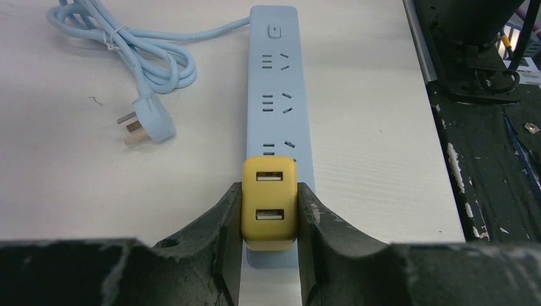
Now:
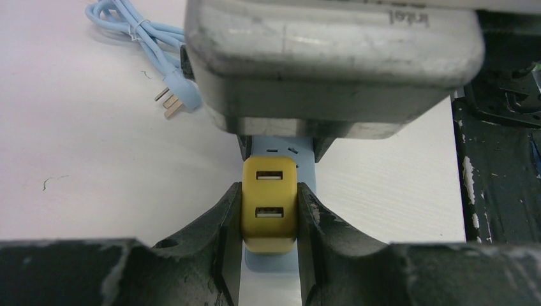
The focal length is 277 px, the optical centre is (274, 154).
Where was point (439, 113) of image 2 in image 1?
[417, 101]
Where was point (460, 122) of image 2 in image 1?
[437, 107]
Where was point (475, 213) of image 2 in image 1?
[467, 202]
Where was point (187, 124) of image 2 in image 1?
[156, 154]
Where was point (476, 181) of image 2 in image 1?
[462, 168]
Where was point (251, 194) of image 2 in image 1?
moved
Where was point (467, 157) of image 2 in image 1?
[450, 144]
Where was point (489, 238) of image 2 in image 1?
[483, 226]
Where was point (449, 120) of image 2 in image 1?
[427, 105]
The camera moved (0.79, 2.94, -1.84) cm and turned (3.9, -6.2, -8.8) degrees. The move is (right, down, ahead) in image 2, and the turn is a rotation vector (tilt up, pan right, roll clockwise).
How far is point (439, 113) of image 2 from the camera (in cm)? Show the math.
In image 1: (417, 101)
Lens distortion: small
Corrected for the turn = (417, 101) rotated by (-3.9, 6.2, 8.8) degrees = (461, 143)
Disparity in y = 143 - 113 = 30 px
Pixels from centre = 143 - 154 = -11 px
Depth = (focal length * move down - pixels from centre * move ahead) / disparity = (277 * 2.94 - (-11) * (-1.84)) / 30 = (814.38 - 20.24) / 30 = 794.14 / 30 = 26.5 cm
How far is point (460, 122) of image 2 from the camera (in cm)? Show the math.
In image 1: (437, 107)
Lens distortion: small
Corrected for the turn = (437, 107) rotated by (-3.9, 6.2, 8.8) degrees = (483, 153)
Disparity in y = 153 - 122 = 31 px
Pixels from centre = 153 - 154 = -1 px
Depth = (focal length * move down - pixels from centre * move ahead) / disparity = (277 * 2.94 - (-1) * (-1.84)) / 31 = (814.38 - 1.84) / 31 = 812.54 / 31 = 26.2 cm
